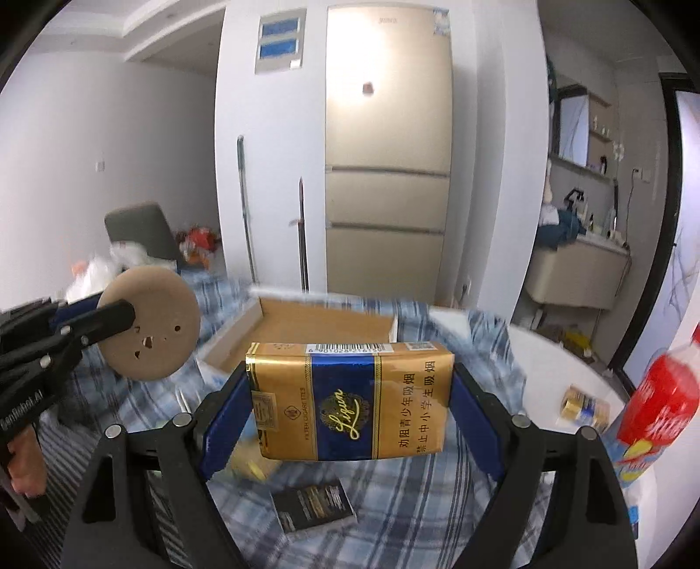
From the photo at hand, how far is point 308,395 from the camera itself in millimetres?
100

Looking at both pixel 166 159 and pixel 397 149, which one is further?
pixel 166 159

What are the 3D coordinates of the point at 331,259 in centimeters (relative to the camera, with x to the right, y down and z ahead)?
(-8.1, -14.9, 123.0)

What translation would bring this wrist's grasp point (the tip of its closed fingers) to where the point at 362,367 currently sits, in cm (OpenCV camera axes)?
(0.4, -0.8, -3.0)

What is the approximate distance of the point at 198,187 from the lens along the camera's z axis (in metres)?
2.908

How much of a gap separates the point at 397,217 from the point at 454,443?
0.970 metres

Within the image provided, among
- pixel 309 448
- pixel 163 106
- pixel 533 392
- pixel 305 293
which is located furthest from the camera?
pixel 163 106

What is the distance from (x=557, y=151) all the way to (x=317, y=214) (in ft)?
5.516

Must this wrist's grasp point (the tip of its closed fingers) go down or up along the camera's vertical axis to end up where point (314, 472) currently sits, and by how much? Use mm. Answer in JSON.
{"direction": "down", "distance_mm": 145}

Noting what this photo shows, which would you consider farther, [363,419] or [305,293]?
[305,293]

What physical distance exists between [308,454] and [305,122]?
170.3cm

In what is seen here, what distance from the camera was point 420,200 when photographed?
103.6 centimetres

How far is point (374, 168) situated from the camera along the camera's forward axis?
1008mm

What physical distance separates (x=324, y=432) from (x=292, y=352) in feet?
0.120

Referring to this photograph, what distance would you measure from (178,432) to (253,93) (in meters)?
1.914

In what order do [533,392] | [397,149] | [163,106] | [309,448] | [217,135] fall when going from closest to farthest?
[309,448]
[533,392]
[397,149]
[217,135]
[163,106]

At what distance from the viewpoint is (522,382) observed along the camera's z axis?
0.993ft

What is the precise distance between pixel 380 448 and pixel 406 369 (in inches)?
1.53

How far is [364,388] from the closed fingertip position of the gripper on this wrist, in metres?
0.029

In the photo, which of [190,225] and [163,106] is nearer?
[163,106]

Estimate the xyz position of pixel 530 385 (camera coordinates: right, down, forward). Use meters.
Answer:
(0.275, 0.142, 0.322)

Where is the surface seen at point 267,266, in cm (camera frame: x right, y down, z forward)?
(-59.4, -18.8, 188.2)

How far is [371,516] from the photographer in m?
0.183

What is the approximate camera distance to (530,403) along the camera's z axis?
0.958 feet

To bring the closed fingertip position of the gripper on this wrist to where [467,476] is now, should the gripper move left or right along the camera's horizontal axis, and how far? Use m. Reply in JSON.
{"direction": "right", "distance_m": 0.121}

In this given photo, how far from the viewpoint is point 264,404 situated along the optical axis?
100 millimetres

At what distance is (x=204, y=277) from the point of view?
0.516 metres
